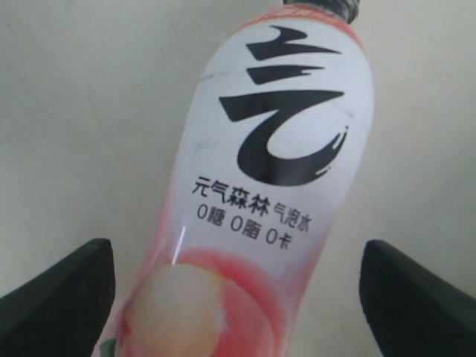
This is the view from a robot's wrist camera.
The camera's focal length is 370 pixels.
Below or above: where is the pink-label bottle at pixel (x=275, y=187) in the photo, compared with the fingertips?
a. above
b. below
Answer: a
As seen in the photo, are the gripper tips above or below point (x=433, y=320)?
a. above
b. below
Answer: a
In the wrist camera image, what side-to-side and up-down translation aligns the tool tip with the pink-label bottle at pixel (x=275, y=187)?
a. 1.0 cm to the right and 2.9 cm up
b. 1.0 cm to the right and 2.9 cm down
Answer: a
